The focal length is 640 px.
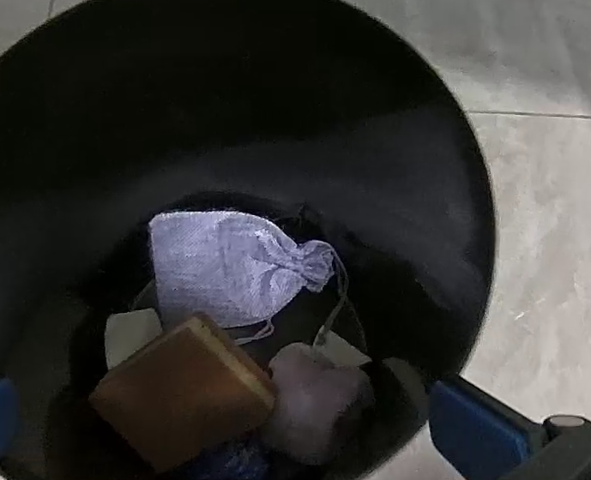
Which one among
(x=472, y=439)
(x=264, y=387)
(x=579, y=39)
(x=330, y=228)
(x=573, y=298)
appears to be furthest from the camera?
(x=579, y=39)

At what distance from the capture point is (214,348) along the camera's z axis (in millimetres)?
343

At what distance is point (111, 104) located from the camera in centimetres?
29.4

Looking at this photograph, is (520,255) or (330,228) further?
(520,255)

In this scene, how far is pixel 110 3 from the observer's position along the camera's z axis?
24.4cm

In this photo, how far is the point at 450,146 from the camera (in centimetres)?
23.4

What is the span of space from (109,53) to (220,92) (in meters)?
0.063

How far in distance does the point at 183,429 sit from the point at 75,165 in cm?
16.3

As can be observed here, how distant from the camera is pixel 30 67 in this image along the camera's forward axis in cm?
24.4

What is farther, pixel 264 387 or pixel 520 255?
pixel 520 255

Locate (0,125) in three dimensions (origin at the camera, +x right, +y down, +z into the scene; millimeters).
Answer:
(-124, -49, 247)

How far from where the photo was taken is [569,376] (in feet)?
1.499

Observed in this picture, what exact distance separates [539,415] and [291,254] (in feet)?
0.740

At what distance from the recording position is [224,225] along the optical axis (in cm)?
43.2

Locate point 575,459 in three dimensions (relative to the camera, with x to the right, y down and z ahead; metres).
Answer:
(0.040, 0.030, 0.080)

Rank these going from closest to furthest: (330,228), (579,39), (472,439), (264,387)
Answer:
(472,439) < (264,387) < (330,228) < (579,39)

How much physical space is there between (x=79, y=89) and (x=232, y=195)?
15.8 centimetres

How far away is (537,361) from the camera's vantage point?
46.1cm

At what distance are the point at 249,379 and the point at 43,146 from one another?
0.545 feet

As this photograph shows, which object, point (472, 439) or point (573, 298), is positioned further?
point (573, 298)

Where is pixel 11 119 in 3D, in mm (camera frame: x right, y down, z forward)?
(-121, -52, 251)

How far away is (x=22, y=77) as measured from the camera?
0.244 metres

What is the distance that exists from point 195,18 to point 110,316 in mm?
233
